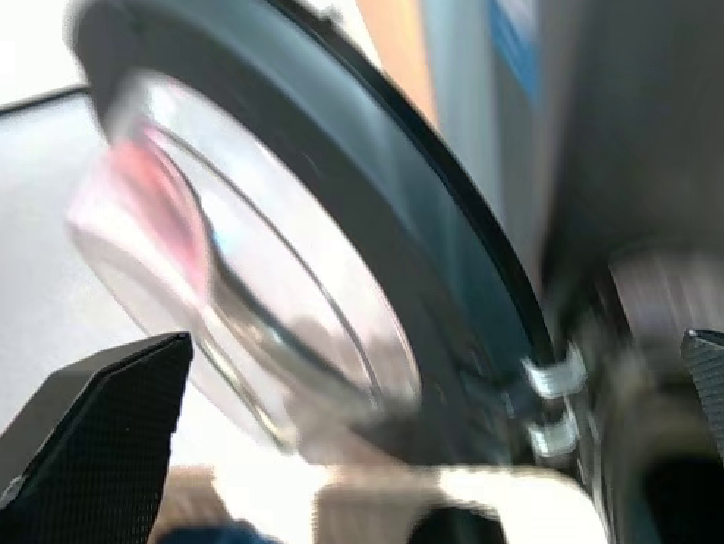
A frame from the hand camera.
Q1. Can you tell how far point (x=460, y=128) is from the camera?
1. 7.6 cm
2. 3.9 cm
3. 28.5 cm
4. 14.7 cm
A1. 3

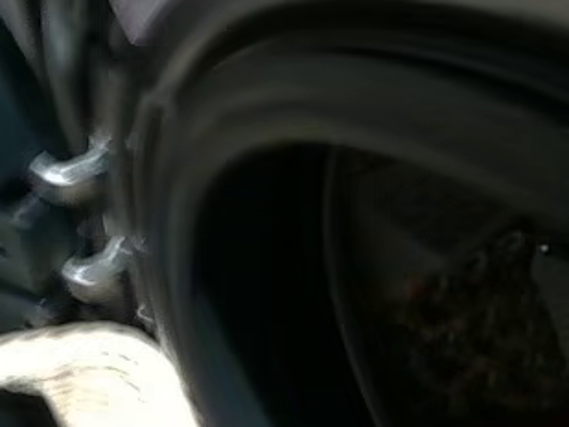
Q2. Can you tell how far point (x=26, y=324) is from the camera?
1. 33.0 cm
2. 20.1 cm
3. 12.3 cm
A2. 1

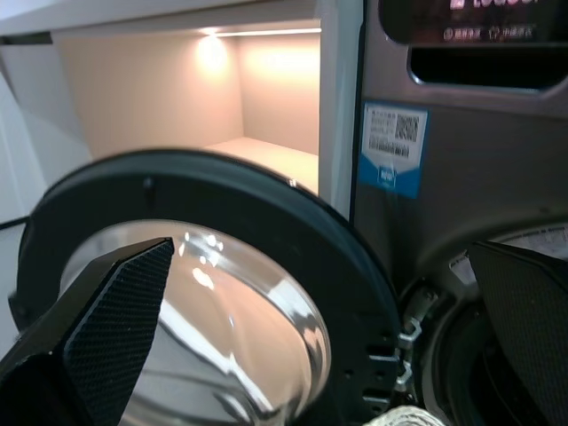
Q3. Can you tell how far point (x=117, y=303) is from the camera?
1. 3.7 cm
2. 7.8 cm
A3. 2

